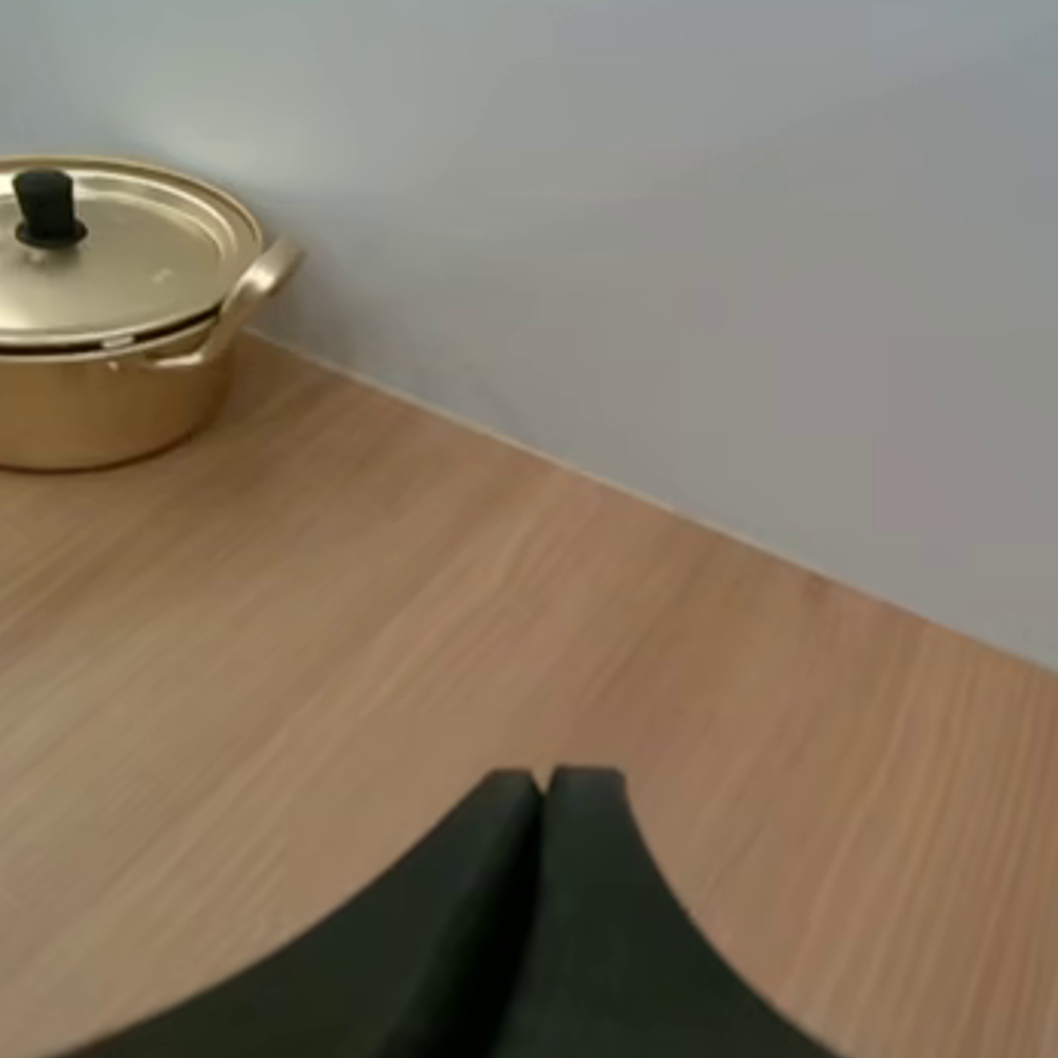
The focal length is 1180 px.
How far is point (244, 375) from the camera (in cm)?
56.5
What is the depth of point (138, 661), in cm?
41.7
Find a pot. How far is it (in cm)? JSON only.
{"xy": [59, 308], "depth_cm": 45.4}
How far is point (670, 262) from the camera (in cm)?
47.2
